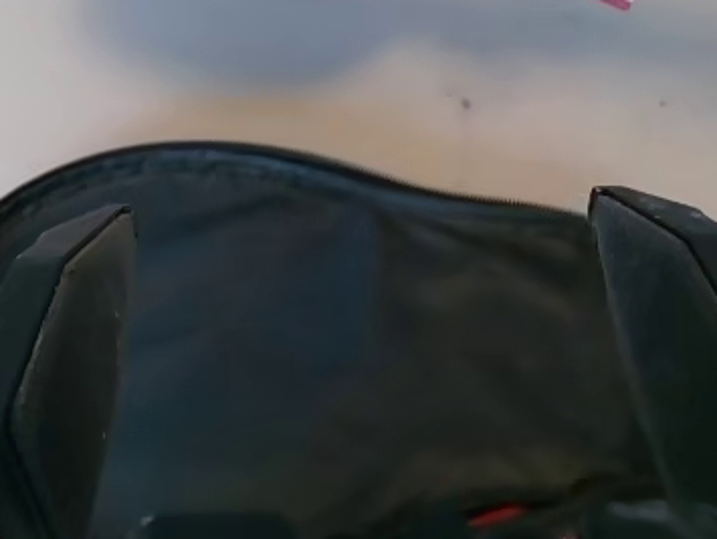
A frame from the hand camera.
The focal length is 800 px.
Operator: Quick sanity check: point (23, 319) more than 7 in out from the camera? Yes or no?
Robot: No
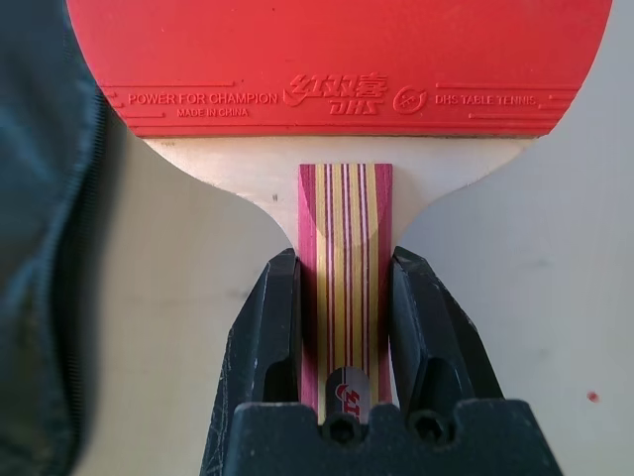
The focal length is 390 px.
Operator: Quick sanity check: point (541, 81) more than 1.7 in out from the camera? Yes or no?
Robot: Yes
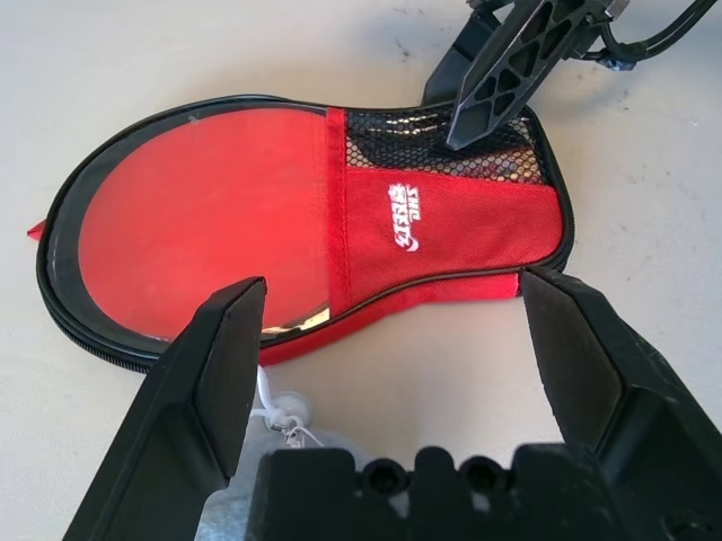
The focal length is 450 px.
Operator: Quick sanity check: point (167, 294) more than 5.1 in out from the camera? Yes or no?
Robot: Yes
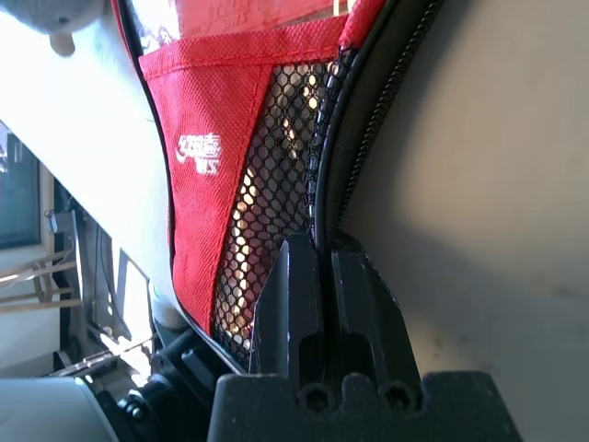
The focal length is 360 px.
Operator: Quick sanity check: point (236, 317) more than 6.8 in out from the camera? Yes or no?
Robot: No
